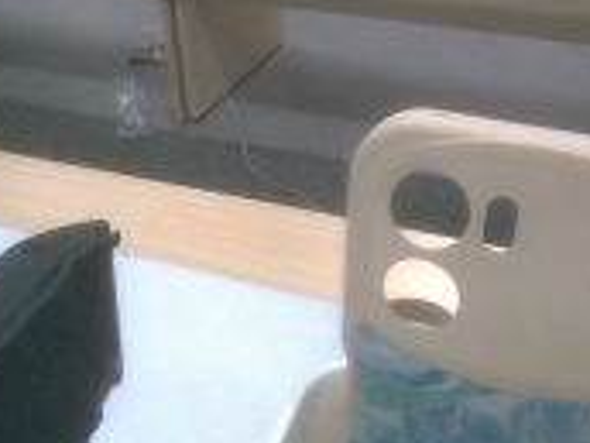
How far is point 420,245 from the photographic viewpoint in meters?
0.16

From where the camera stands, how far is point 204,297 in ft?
1.25

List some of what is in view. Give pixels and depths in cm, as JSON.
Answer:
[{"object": "cream phone case", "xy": [536, 297], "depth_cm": 15.8}]

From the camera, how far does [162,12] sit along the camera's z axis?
176.7cm

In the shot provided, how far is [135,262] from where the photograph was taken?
40.3 centimetres

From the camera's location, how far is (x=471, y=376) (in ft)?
0.57

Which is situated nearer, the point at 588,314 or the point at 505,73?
the point at 588,314

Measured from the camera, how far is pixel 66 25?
2.47 metres

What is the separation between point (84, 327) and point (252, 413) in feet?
0.80

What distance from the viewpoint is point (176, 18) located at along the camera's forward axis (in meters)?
1.75

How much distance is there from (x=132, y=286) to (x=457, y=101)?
66.57 inches

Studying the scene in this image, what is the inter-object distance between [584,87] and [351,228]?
203.1cm

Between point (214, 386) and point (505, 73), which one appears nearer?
point (214, 386)

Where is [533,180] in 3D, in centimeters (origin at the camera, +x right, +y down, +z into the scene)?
(4.8, -0.8, 14.8)

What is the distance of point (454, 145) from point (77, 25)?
8.231 feet

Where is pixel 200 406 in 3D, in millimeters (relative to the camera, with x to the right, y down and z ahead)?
(-40, 79, 323)

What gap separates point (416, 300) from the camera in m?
0.17

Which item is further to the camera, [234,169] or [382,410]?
[234,169]
